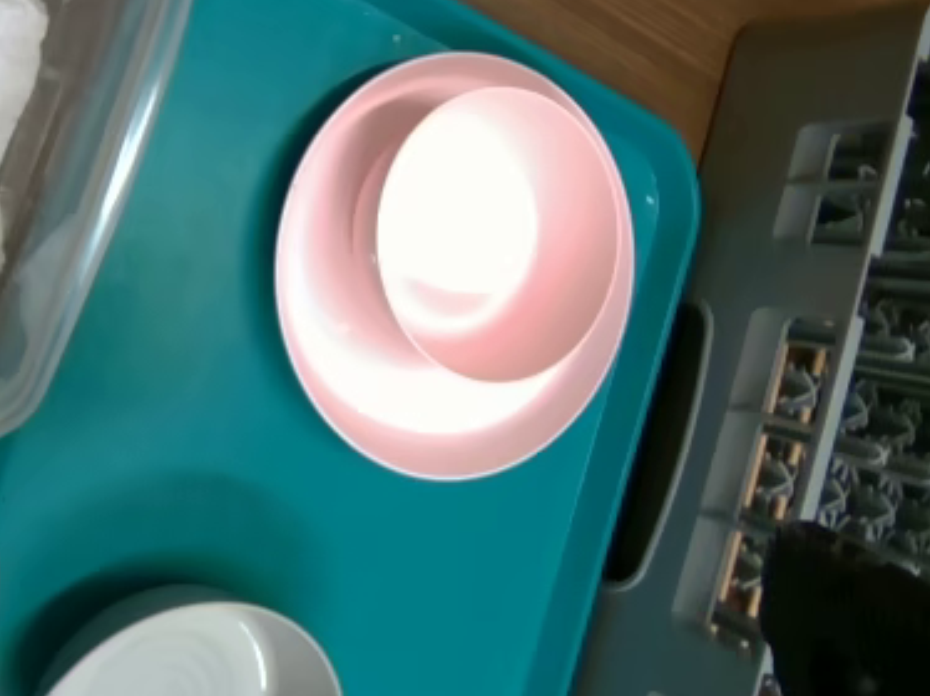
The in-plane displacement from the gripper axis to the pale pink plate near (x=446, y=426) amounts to 3.0 cm to the right and 15.9 cm down.
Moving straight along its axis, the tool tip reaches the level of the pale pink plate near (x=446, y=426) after 23.3 cm.
